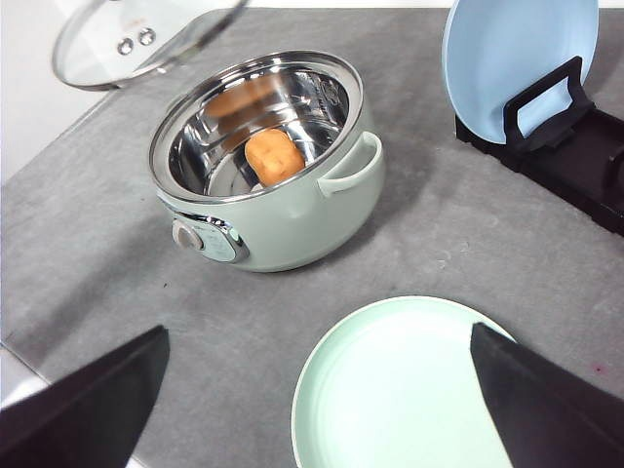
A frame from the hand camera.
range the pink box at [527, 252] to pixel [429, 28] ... not in the image
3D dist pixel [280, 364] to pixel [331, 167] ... 19.7 cm
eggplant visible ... nope
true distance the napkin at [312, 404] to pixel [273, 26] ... napkin not visible
